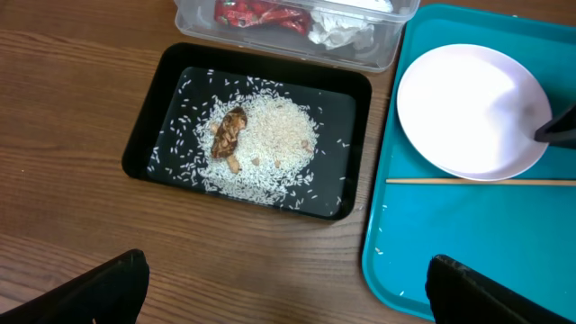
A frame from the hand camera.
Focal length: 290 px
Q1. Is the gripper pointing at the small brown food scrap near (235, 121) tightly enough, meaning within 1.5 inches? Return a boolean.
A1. false

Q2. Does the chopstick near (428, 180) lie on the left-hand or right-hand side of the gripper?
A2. The chopstick near (428, 180)? right.

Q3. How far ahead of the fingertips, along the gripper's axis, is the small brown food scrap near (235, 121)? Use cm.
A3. 28.2 centimetres.

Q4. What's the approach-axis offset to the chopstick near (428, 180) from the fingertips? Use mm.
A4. Estimated 239 millimetres.

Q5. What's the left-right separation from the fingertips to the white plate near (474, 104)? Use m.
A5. I'd say 0.241 metres to the right.

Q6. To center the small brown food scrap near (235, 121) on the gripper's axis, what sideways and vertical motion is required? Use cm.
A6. The gripper should go 6.7 centimetres to the left and 4.2 centimetres down.

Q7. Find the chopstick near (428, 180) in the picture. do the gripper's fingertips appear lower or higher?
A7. The gripper's fingertips are lower in the picture.

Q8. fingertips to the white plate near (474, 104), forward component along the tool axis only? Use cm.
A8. Around 30.1 centimetres to go.

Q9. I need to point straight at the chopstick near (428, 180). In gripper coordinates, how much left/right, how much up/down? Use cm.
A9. To line the gripper up with the chopstick near (428, 180) in its own frame, it should move 17.0 centimetres to the right and 10.3 centimetres down.

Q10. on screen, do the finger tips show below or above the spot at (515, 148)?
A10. In the photo, the finger tips are below the spot at (515, 148).

